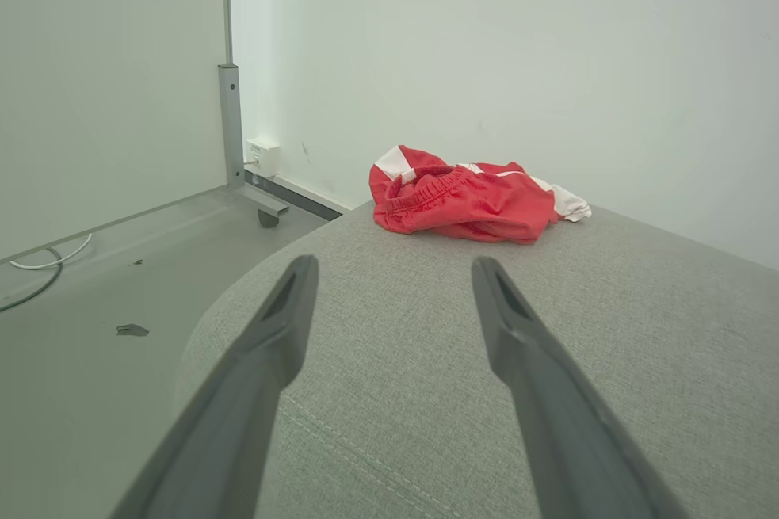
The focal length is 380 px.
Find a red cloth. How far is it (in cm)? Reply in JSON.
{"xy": [456, 201], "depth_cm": 35.4}
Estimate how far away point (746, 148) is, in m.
0.56
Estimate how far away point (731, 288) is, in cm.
34.6
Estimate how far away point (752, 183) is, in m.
0.57
